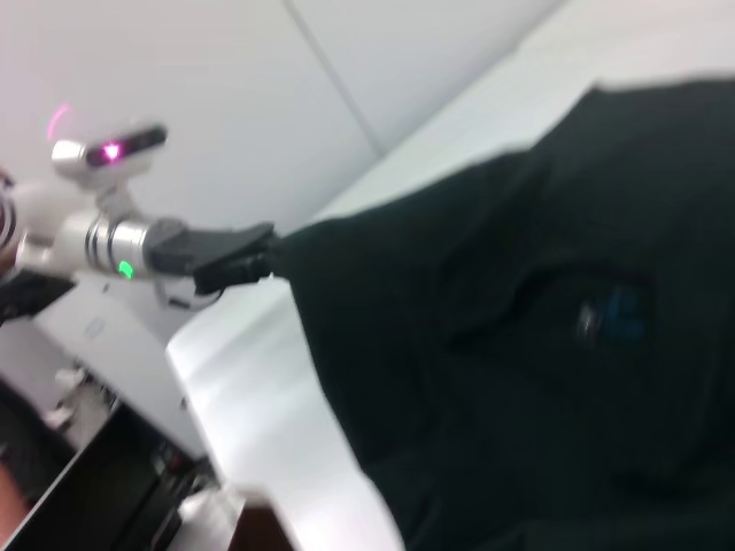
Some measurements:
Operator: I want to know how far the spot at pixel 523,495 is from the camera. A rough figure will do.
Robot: About 33 cm.
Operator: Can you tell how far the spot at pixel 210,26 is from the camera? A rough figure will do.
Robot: About 86 cm.
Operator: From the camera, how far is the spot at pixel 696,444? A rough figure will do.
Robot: About 30 cm.
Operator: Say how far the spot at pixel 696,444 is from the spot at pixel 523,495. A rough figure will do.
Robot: About 8 cm.
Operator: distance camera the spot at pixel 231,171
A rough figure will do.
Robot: About 91 cm.
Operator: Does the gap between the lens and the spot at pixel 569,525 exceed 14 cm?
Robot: Yes.
